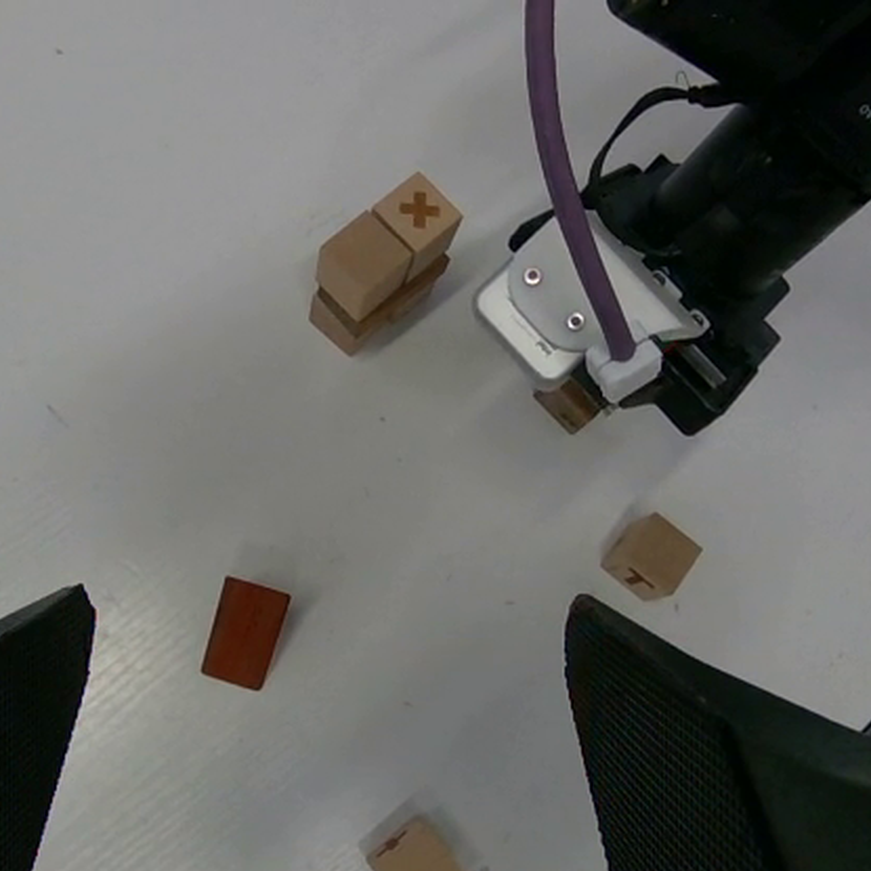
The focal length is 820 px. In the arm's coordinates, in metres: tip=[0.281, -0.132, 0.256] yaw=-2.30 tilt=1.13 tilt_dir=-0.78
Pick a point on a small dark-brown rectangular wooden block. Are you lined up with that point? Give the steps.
Small dark-brown rectangular wooden block: at (248, 620)
Where the gripper would land if it went straight down: (287, 675)
Error right in the image ≈ -0.019 m
Error up in the image ≈ 0.022 m
Image right, in the arm's axes = (cos(yaw), sin(yaw)) = (cos(-2.30), sin(-2.30)) = (-0.666, -0.746)
Image up, in the arm's axes = (-sin(yaw), cos(yaw)) = (0.746, -0.666)
Move = error right × image right + error up × image up = -0.019 × (-0.666, -0.746) + 0.022 × (0.746, -0.666) = (0.029, 0.000) m
New position = tip + move = (0.281, -0.132) + (0.029, 0.000) = (0.310, -0.132) m
Distance to move = √(0.029² + 0.000²) = 0.029 m
Lined up (within 0.02 m)? 0.029 ≥ 0.02, so no
